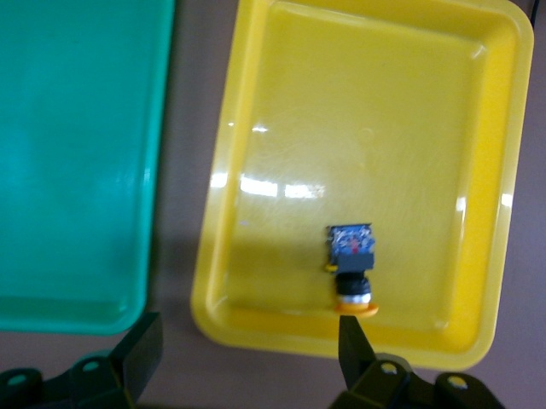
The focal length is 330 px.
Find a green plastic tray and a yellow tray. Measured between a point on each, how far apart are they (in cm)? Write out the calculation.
Green plastic tray: at (84, 63), depth: about 28.8 cm
Yellow tray: at (374, 111), depth: about 31.0 cm
Offset in the image plane: about 26.4 cm
Depth offset = 31.0 - 28.8 = 2.2 cm
Distance = sqrt(offset in the image plane^2 + depth offset^2) = sqrt(26.4^2 + 2.2^2) = 26.5 cm
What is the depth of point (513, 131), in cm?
29.4
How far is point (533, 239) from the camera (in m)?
0.32
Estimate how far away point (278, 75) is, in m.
0.30
